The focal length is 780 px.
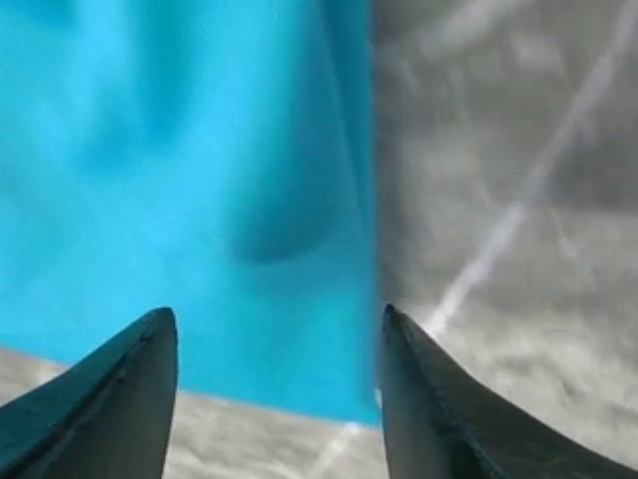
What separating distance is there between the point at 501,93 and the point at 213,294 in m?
0.094

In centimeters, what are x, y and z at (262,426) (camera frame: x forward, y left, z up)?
(25.5, 1.9, -6.1)

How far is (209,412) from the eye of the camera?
26.3 cm

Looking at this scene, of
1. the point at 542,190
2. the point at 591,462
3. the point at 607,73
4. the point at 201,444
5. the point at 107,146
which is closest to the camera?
the point at 591,462

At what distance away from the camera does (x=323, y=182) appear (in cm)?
16.9

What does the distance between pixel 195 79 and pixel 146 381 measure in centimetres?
6.7

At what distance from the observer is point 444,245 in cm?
17.8

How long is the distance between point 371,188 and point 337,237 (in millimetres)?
15

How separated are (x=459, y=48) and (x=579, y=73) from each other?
2.2 cm

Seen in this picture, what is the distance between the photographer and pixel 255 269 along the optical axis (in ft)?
0.632

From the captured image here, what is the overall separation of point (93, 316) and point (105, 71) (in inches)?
3.41

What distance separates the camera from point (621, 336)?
0.579ft

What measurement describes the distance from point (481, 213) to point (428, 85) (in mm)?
32

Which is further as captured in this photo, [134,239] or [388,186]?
[134,239]

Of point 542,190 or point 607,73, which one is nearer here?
point 607,73

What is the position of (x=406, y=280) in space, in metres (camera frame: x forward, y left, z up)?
(0.189, -0.021, -0.010)

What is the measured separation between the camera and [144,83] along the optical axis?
162 mm

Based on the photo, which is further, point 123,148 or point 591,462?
point 123,148

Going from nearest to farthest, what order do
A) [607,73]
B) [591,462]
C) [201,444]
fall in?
[591,462] < [607,73] < [201,444]

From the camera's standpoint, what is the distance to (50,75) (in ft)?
0.563

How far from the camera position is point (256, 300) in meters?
0.201

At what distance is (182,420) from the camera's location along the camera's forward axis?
27.2 cm

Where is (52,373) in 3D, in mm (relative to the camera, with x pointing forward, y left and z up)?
(285, 99, -50)
